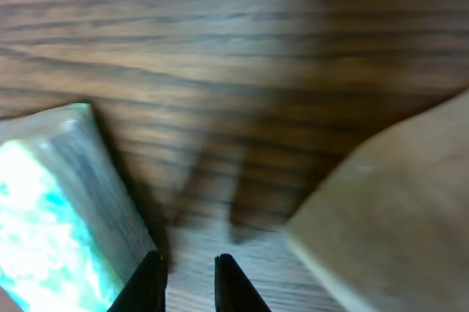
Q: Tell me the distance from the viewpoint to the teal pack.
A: 8.8 centimetres
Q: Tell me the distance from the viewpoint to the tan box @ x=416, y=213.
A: 8.0 centimetres
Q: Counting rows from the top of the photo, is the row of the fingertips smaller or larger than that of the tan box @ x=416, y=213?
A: Larger
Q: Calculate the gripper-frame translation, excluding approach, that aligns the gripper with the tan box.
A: 5.6 centimetres to the right, then 2.4 centimetres up
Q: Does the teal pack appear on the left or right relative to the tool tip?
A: Left
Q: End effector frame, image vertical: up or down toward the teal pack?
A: Up
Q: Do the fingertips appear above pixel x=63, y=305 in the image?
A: Yes
